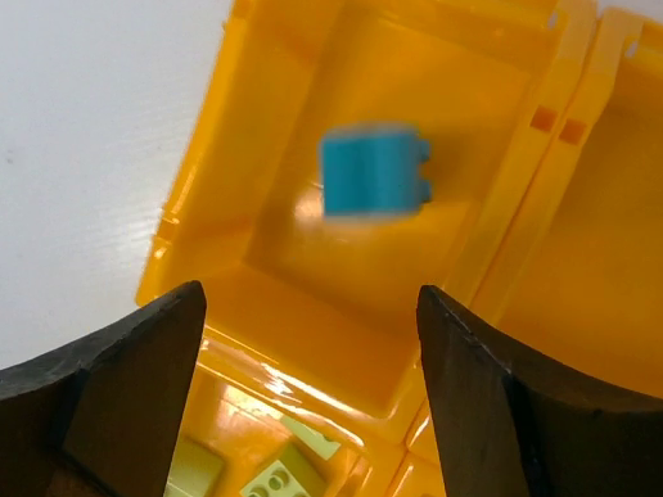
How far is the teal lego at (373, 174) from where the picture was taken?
18.6 cm
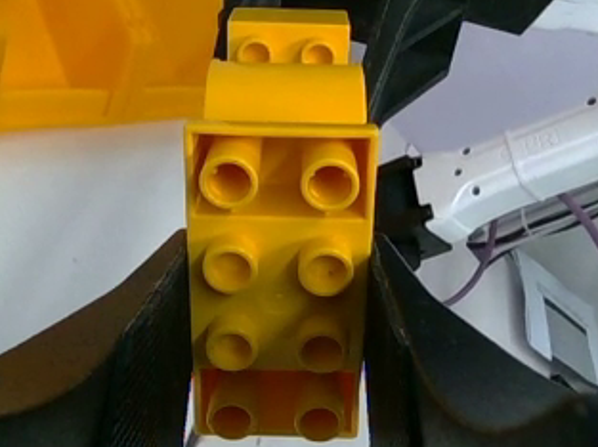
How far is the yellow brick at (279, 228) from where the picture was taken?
12.8 cm
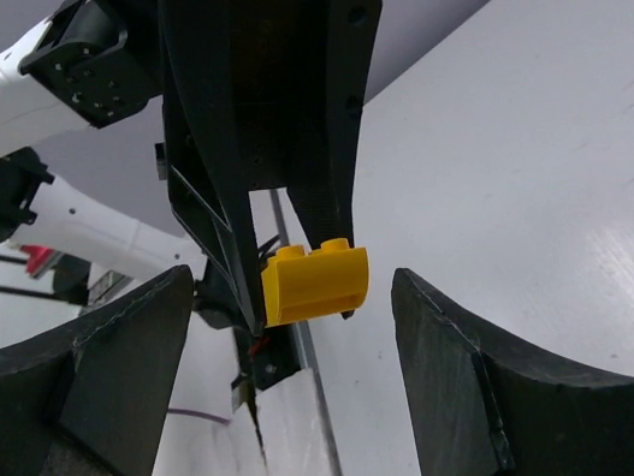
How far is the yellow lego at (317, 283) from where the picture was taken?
15.5 cm
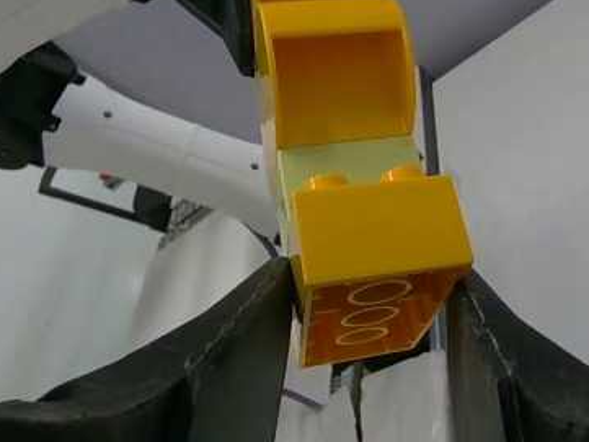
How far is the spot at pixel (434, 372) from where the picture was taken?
52.4 cm
